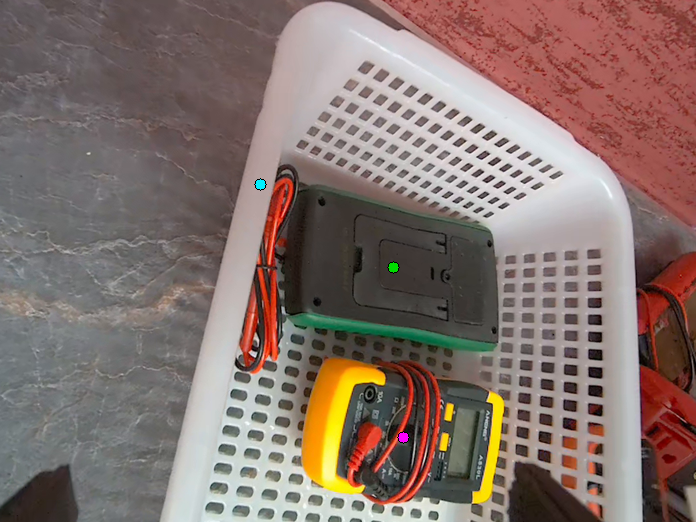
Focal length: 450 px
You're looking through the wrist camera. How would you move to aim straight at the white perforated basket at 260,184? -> Left 11 mm and up 21 mm
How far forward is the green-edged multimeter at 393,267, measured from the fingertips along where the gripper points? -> 184 mm
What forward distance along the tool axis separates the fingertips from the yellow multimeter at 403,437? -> 115 mm
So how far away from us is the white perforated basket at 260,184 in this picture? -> 186 mm
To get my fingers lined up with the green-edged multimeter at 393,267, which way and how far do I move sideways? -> Right 67 mm
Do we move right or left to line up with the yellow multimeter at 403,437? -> Right
